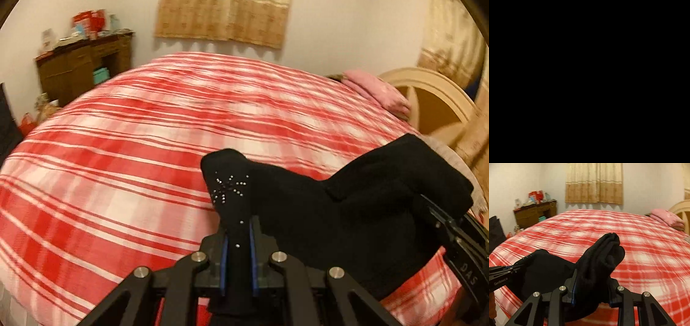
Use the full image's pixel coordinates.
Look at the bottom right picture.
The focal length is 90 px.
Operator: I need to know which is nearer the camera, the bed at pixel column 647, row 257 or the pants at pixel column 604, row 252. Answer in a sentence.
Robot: Between the bed at pixel column 647, row 257 and the pants at pixel column 604, row 252, the lens is nearest to the pants.
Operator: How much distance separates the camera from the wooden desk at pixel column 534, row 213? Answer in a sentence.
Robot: The estimated depth of the wooden desk at pixel column 534, row 213 from the camera is 61.5 inches.
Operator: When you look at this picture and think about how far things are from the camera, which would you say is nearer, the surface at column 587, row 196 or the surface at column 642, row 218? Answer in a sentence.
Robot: In this photo, of the surface at column 587, row 196 and the surface at column 642, row 218, the one closer to the camera is the surface at column 642, row 218.
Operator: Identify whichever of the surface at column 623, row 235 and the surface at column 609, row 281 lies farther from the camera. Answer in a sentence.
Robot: Comparing the surface at column 609, row 281 and the surface at column 623, row 235, the more distant object is the surface at column 623, row 235.
